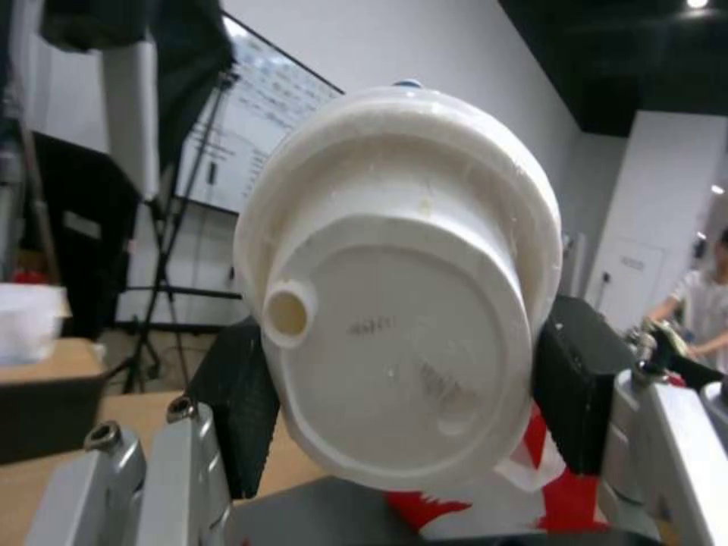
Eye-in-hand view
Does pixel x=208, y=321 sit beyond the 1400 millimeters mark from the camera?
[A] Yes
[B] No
[A]

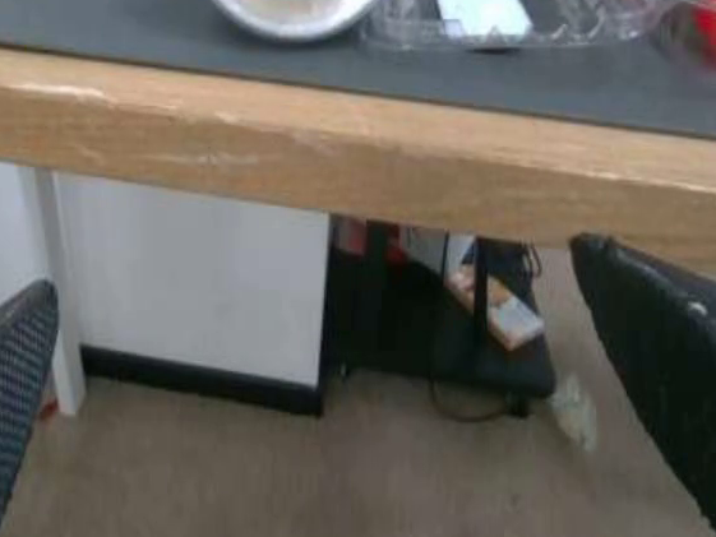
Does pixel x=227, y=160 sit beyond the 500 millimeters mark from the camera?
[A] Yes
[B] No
[B]

